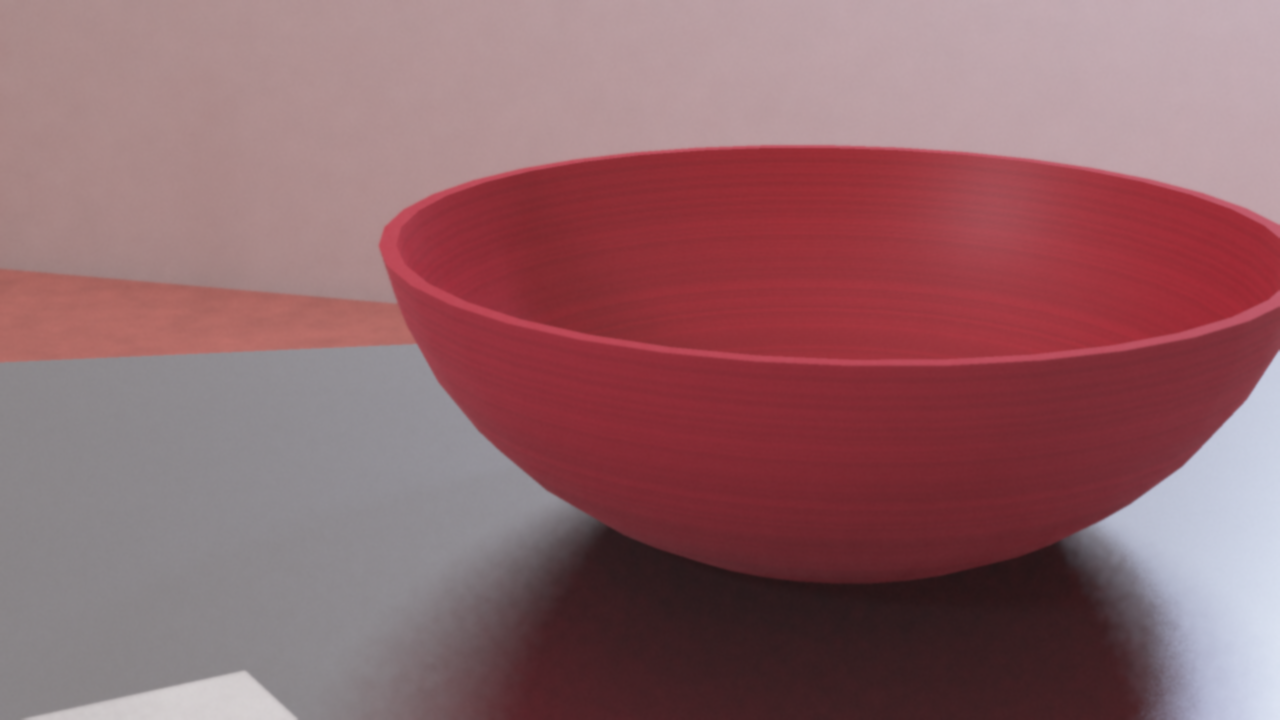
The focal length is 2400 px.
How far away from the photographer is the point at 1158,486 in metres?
0.451

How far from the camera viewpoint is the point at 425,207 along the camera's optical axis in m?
0.442

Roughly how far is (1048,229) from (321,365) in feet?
0.524

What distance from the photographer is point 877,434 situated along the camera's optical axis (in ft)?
1.156

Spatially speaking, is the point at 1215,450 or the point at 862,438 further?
the point at 1215,450

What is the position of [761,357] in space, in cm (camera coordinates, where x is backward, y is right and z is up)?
(-34.9, 1.8, 0.0)

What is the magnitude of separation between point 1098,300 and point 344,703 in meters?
0.185

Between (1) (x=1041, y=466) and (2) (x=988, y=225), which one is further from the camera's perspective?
(2) (x=988, y=225)

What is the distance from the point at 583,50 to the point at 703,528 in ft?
9.911

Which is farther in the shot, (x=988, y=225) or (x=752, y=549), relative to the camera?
(x=988, y=225)

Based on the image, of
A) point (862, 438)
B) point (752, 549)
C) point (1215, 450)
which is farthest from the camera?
point (1215, 450)

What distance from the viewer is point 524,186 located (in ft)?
1.547

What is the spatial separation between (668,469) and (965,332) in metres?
0.133

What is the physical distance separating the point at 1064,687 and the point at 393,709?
0.101m

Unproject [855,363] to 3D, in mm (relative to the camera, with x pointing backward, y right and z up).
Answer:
(-347, 31, -1)

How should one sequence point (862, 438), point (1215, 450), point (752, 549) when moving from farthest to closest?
point (1215, 450), point (752, 549), point (862, 438)

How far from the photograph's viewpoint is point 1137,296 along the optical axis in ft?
1.513

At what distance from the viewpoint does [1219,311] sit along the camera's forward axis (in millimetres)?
438

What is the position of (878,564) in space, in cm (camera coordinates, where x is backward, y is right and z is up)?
(-38.3, 3.8, -3.3)

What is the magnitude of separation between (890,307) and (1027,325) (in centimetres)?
2.9

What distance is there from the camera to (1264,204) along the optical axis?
314.2 cm

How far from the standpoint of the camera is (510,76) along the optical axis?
340.5cm

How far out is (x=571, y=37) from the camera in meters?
3.363
